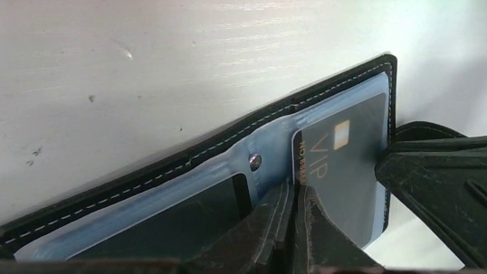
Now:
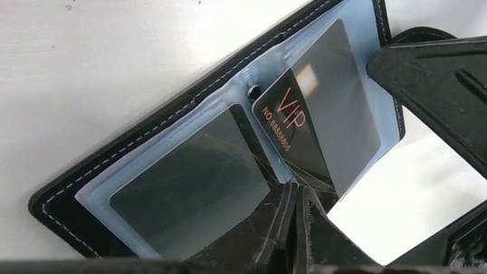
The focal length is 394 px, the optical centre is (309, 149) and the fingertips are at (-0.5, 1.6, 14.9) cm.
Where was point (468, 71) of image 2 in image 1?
[478, 184]
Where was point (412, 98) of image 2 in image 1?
[420, 204]
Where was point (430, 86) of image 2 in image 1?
[439, 195]
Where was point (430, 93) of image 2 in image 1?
[439, 201]
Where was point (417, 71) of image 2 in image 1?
[427, 180]
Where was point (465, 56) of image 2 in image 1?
[476, 170]
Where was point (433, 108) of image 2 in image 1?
[440, 215]
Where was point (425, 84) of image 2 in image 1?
[435, 193]
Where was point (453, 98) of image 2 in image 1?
[461, 208]
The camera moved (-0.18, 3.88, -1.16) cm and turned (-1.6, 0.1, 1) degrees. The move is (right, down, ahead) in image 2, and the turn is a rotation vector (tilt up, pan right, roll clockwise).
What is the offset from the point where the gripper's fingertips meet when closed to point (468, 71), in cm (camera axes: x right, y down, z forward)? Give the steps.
Match in image 1: (478, 184)
Lens distortion: small
With the camera's turn undone = (478, 184) rotated by (1.6, -0.1, -1) degrees = (477, 170)
Parallax in y = 170 - 71 = 99 px
Pixels from centre = 170 - 149 = 21 px
Depth = (focal length · move down - pixels from centre · move ahead) / parallax = (394 · 3.88 - 21 · (-1.16)) / 99 = (1528.72 - (-24.36)) / 99 = 1553.08 / 99 = 15.7 cm
Right of the camera = (x - centre x) · depth / focal length = (468 - 309) · 15.7 / 394 = 6.3 cm
Down from the camera = (y - centre y) · depth / focal length = (71 - 149) · 15.7 / 394 = -3.1 cm
Offset = (right, down, depth) - fingertips = (6.3, -3.1, 15.7) - (-0.5, 1.6, 14.9) = (6.8, -4.7, 0.8) cm
Is that point where the fingertips would close? no
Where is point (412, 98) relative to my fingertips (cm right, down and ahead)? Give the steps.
Match in image 1: (420, 204)
Lens distortion: small
With the camera's turn undone = (420, 204) rotated by (1.6, -0.1, -1) degrees = (420, 191)
Parallax in y = 191 - 98 = 93 px
Pixels from centre = 191 - 149 = 42 px
Depth = (focal length · move down - pixels from centre · move ahead) / parallax = (394 · 3.88 - 42 · (-1.16)) / 93 = (1528.72 - (-48.72)) / 93 = 1577.44 / 93 = 17.0 cm
Right of the camera = (x - centre x) · depth / focal length = (412 - 309) · 17.0 / 394 = 4.4 cm
Down from the camera = (y - centre y) · depth / focal length = (98 - 149) · 17.0 / 394 = -2.2 cm
Offset = (right, down, depth) - fingertips = (4.4, -2.2, 17.0) - (-0.5, 1.6, 14.9) = (4.9, -3.8, 2.1) cm
Is that point where the fingertips would close? no
